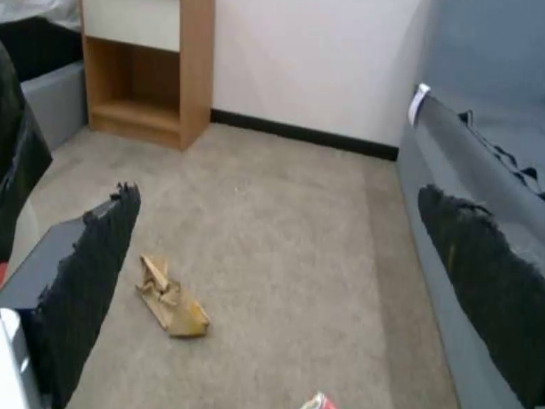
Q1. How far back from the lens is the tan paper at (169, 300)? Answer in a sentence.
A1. The camera sees the tan paper at (169, 300) at a depth of 631 mm.

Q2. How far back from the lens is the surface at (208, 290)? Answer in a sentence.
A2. The camera sees the surface at (208, 290) at a depth of 742 mm.

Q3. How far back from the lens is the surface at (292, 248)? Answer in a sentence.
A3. The camera sees the surface at (292, 248) at a depth of 902 mm.

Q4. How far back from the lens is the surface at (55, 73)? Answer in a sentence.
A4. The camera sees the surface at (55, 73) at a depth of 1135 mm.

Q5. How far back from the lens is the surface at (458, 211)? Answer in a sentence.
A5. The camera sees the surface at (458, 211) at a depth of 105 mm.

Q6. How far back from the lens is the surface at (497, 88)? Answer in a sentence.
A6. The camera sees the surface at (497, 88) at a depth of 1137 mm.

